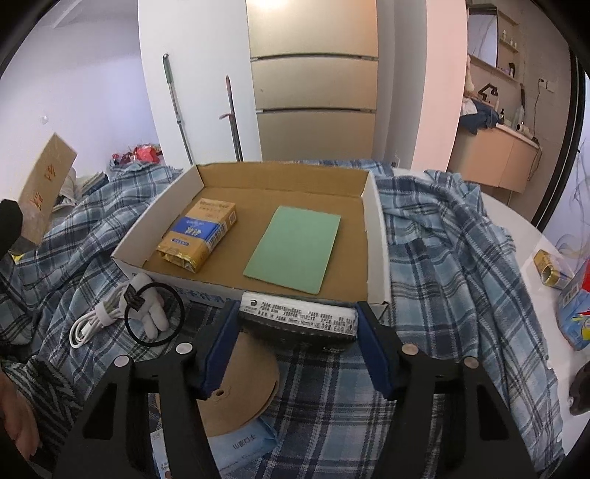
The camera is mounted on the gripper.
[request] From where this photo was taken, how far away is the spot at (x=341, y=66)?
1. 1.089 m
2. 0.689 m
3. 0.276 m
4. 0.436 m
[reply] 2.
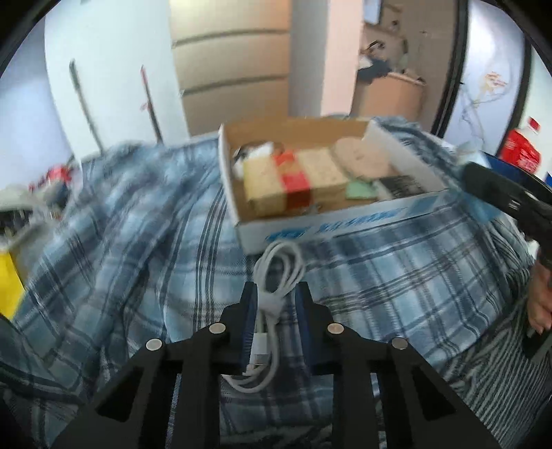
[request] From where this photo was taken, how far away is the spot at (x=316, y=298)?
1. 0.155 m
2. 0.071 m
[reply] 1.
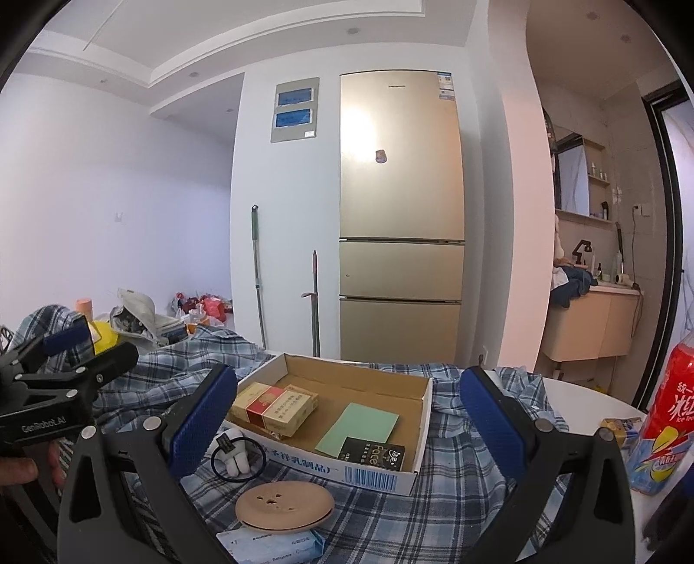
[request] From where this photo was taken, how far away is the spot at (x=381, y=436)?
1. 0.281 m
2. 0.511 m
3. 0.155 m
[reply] 1.
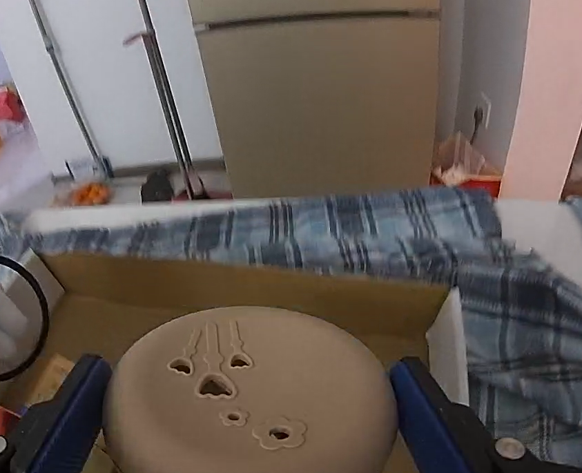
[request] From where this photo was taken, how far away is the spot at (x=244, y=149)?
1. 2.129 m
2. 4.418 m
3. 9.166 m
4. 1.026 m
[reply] 4.
